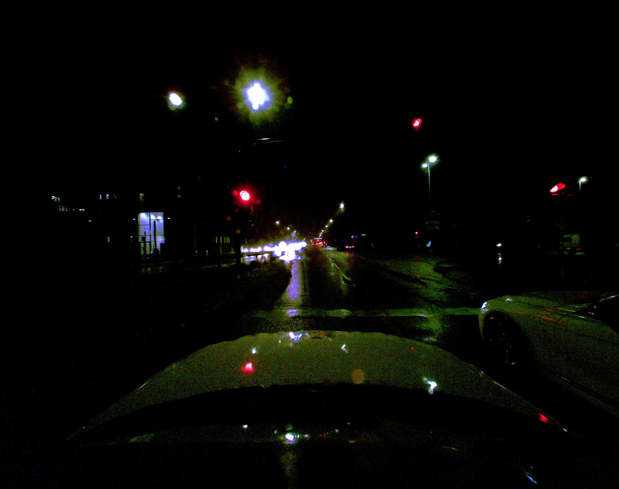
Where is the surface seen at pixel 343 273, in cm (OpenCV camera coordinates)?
(152, 153, 1192)

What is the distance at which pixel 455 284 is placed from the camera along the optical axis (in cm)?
829

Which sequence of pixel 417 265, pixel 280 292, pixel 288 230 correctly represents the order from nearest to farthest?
pixel 280 292 < pixel 417 265 < pixel 288 230

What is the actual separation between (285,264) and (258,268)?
4.02 meters

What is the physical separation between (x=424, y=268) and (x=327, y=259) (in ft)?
30.5

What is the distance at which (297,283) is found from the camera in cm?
899

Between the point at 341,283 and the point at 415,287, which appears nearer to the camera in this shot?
the point at 415,287

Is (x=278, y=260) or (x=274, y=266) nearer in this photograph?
(x=274, y=266)

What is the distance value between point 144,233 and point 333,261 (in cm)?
2324

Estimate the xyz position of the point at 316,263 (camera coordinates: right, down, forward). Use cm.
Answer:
(19, 149, 1701)

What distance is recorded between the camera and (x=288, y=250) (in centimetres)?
4525

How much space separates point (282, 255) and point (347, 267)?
4.96 metres

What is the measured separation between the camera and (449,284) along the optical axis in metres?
8.20

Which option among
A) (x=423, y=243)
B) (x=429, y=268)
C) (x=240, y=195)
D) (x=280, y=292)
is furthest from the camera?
(x=423, y=243)

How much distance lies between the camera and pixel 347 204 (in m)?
58.3

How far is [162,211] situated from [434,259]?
45.4m

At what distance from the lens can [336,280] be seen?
9.53 meters

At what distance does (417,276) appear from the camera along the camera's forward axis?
10.3 meters

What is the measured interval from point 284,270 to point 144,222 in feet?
79.1

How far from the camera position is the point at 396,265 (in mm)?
14658

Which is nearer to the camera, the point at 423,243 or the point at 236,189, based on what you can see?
the point at 236,189

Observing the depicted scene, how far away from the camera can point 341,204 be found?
53501 millimetres

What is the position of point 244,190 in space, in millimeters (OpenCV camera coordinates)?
(-2619, -1988, 8812)
